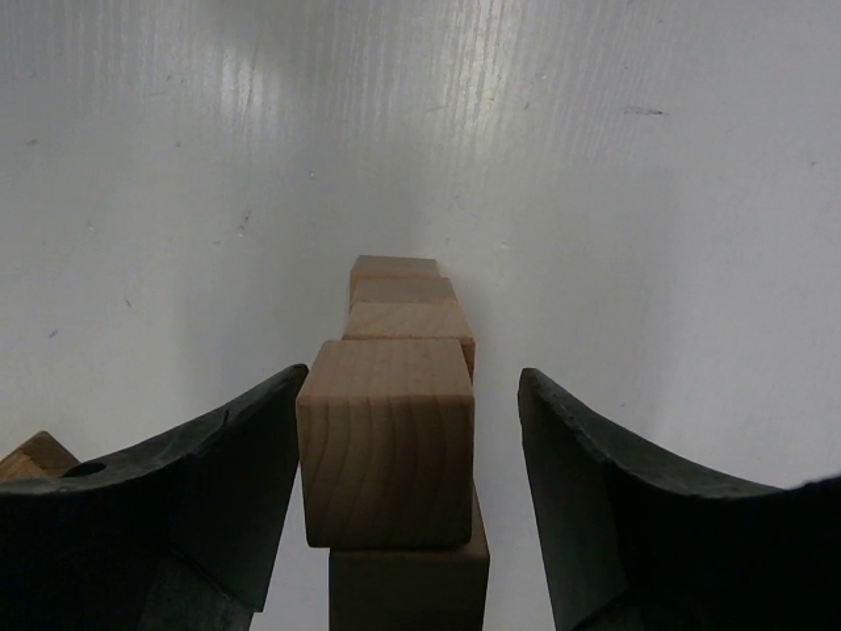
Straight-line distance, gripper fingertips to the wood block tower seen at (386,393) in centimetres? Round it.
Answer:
6 centimeters
